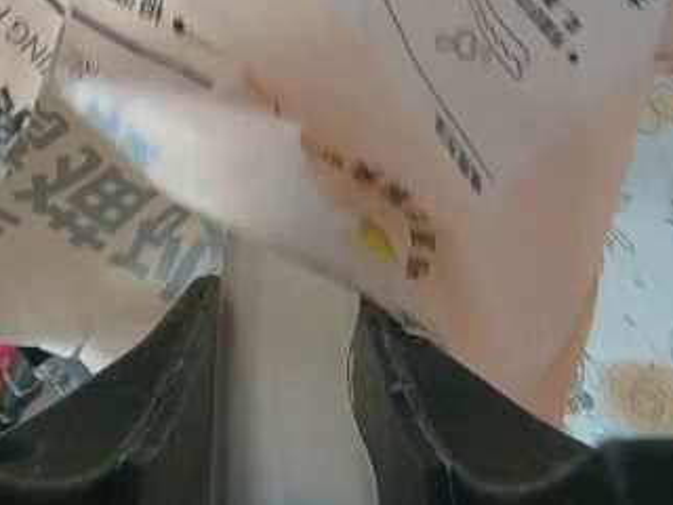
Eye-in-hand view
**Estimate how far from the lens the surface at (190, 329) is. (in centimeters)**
Depth: 11.5cm.

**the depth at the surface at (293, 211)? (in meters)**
Approximately 0.128m.

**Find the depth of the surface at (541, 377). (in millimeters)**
169mm, roughly.

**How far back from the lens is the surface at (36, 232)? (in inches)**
The depth is 6.9in.

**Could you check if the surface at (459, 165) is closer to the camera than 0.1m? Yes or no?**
No

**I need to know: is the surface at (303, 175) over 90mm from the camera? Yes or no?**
Yes

